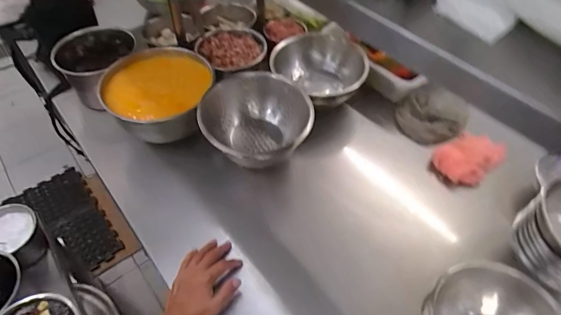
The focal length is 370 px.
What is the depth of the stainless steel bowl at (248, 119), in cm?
80.8
